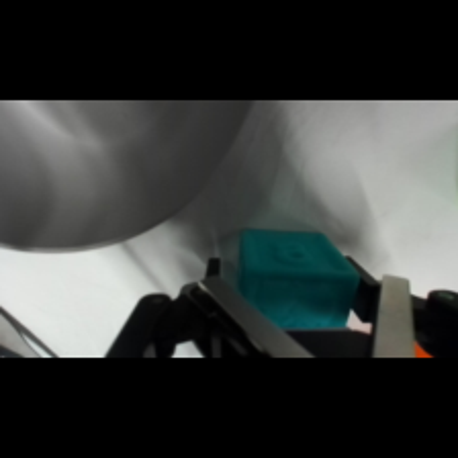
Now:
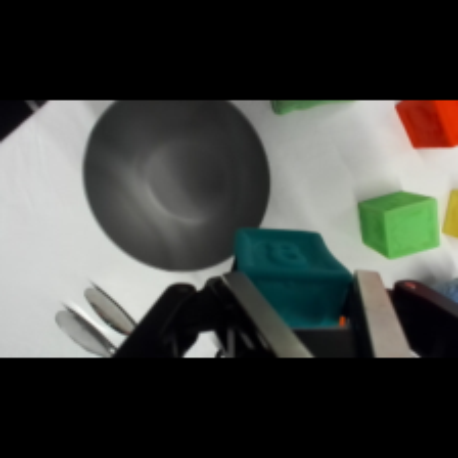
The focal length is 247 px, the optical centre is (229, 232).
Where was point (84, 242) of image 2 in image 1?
out of view
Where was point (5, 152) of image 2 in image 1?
out of view
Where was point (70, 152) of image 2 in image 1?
out of view
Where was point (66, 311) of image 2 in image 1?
out of view
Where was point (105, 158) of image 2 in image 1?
out of view
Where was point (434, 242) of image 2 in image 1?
out of view
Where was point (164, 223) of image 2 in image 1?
[48, 147]
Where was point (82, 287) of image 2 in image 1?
out of view
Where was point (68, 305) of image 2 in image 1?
out of view
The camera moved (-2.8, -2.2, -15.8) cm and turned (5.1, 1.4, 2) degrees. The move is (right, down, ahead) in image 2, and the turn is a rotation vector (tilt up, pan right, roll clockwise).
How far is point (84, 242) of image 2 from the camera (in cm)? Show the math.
Match in image 1: out of view, so can't triangulate
Depth ≈ 30.9 cm
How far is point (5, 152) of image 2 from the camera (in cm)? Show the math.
Match in image 1: out of view, so can't triangulate
Depth ≈ 27.7 cm
